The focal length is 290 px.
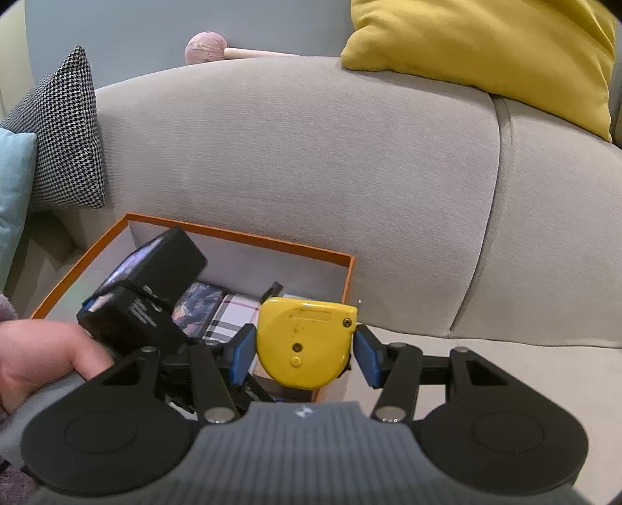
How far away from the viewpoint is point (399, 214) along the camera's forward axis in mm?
272

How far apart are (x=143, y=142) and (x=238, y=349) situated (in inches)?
13.79

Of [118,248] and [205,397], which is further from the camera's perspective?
[118,248]

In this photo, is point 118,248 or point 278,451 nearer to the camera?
point 278,451

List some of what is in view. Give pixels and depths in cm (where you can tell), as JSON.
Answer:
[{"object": "yellow tape measure", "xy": [305, 342], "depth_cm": 11.4}, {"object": "houndstooth cushion", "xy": [62, 128]}, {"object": "teal cushion", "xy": [12, 187]}, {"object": "grey sofa", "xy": [311, 155], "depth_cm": 27.3}, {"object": "yellow cushion", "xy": [486, 43]}]

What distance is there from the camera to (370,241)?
0.29 meters

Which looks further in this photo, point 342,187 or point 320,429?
point 342,187

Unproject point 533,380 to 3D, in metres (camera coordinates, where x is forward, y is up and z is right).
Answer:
(0.242, -0.137, 0.247)

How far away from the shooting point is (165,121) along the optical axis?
0.968 ft

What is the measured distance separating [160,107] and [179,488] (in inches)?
14.95

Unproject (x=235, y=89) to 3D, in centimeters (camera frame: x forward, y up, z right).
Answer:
(26.8, 18.3, -8.5)

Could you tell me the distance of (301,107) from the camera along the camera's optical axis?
10.17 inches

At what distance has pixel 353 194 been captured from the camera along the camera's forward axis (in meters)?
0.28

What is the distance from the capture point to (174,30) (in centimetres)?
37.0

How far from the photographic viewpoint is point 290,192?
0.30 metres

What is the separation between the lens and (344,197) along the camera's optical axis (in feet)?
0.93

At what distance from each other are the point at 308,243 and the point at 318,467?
280mm

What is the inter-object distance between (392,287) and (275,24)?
1.394ft
